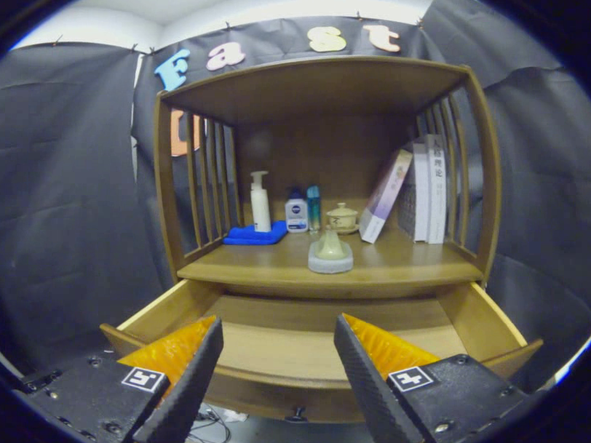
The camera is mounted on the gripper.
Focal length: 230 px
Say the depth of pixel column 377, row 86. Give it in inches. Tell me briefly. I'd estimate 13.5 inches.
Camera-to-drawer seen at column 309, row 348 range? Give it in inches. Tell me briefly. Estimated at 13.0 inches.
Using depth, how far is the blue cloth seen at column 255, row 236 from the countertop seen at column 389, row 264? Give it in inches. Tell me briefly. Around 12.9 inches, point to point.
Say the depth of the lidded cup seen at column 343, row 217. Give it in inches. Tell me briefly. 22.7 inches, roughly.
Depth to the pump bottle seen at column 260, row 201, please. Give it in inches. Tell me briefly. Roughly 24.2 inches.
